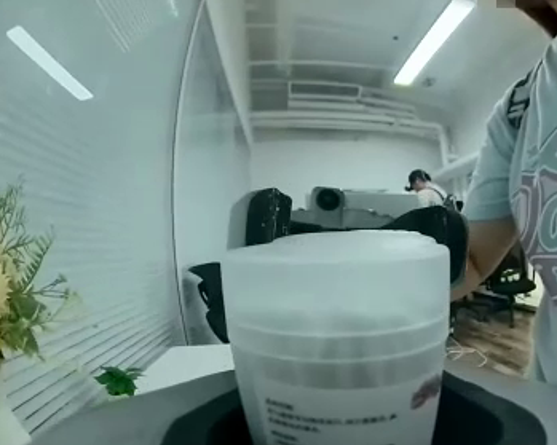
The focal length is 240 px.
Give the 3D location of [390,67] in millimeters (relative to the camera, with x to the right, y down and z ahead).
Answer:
(1242, -1940, 2471)

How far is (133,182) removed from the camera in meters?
0.67

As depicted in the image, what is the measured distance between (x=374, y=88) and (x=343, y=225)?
3.43m

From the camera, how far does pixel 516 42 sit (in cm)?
141.3

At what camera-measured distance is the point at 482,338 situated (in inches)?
60.43

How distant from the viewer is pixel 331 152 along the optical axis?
3.29 metres

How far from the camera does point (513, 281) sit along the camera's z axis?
67.93 inches

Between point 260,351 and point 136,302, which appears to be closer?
point 260,351

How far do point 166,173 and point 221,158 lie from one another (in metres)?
0.84

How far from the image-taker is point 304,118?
3.04 m

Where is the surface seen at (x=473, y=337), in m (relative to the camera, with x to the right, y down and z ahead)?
(1.774, 1.095, 1.620)

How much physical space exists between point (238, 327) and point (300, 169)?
329.6 cm

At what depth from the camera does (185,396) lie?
70 mm

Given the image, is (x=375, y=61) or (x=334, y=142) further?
(x=334, y=142)

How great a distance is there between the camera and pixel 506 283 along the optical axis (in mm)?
1776

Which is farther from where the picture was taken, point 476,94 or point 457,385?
point 476,94

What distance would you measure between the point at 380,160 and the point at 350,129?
2.095 ft

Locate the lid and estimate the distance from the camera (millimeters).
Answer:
(335, 295), 50 millimeters
